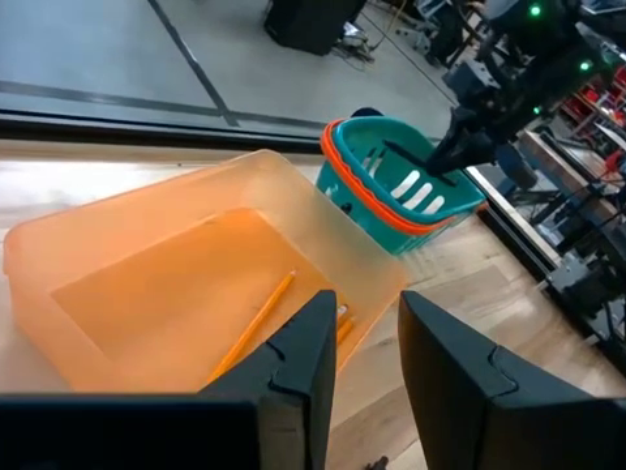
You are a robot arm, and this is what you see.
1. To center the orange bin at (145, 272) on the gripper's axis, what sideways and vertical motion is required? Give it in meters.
It's 0.158m left and 0.080m down.
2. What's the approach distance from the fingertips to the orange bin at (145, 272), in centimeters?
20.0cm in the pointing direction.
